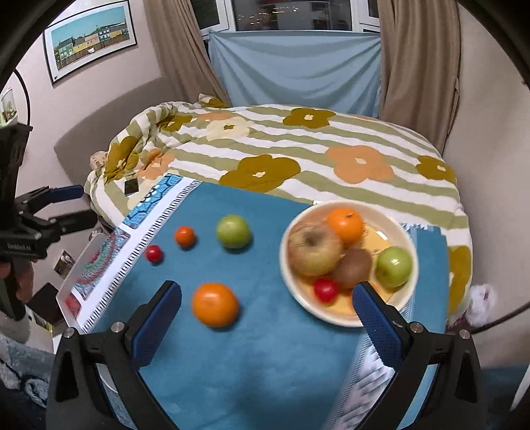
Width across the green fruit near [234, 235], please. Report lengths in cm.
4.9 cm

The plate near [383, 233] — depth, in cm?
29.1 cm

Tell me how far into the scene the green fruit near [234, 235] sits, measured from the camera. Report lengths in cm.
29.2 cm

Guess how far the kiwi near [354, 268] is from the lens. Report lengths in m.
0.223 m

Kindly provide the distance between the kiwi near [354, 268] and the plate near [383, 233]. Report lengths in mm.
116 mm

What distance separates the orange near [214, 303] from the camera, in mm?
222 mm

